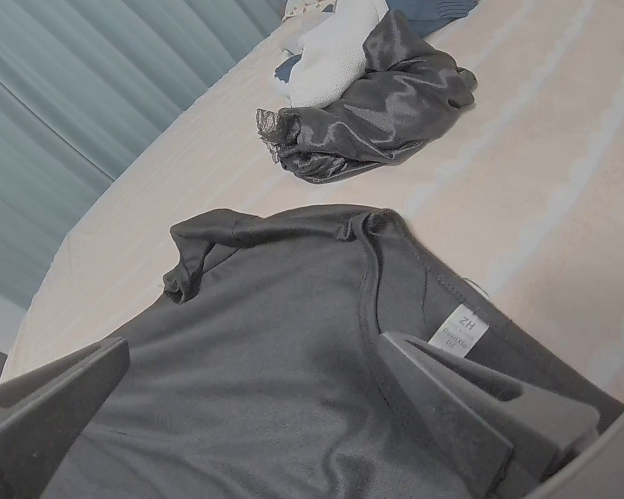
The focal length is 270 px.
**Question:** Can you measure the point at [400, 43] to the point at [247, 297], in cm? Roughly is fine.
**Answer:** 25 centimeters

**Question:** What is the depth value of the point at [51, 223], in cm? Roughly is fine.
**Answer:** 127 centimeters

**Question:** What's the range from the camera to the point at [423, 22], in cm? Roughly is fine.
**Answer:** 28 centimeters

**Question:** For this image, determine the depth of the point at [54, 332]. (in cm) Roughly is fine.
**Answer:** 44 centimeters

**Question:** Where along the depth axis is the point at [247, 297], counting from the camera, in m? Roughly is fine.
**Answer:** 0.22 meters

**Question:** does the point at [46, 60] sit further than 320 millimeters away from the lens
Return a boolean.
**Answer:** True

